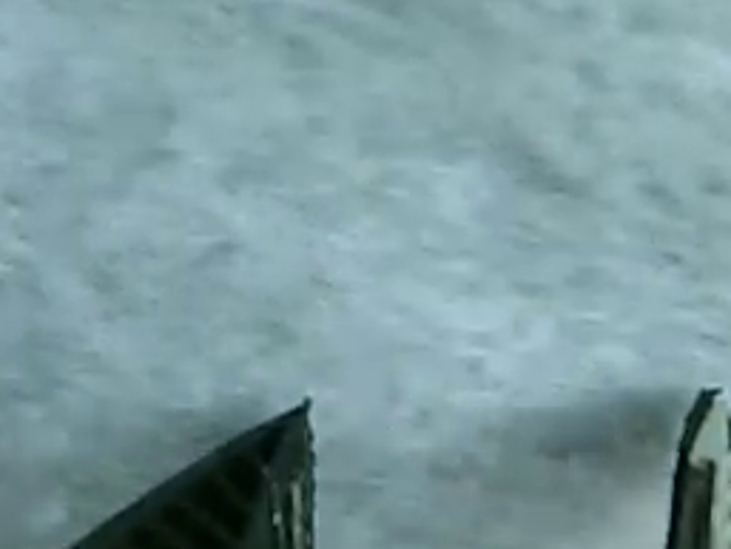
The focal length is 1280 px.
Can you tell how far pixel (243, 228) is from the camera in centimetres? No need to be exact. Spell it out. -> twelve centimetres
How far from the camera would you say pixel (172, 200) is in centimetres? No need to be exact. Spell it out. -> eleven centimetres
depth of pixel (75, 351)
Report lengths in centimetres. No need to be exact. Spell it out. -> twelve centimetres
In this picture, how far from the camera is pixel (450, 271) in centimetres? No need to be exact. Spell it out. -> twelve centimetres
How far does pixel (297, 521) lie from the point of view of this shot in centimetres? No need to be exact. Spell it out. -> twelve centimetres
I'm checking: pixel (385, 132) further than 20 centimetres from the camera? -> no
